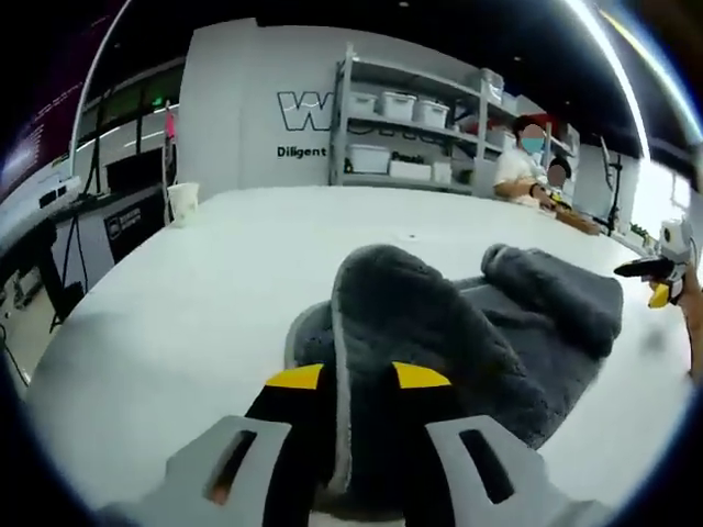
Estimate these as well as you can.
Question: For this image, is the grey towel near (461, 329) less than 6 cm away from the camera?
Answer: no

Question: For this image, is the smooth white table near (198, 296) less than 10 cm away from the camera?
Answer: no

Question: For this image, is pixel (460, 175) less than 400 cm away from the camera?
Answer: yes

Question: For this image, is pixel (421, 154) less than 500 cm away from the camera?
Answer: yes

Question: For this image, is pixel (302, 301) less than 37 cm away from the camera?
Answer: yes

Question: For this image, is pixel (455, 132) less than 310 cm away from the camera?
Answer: yes

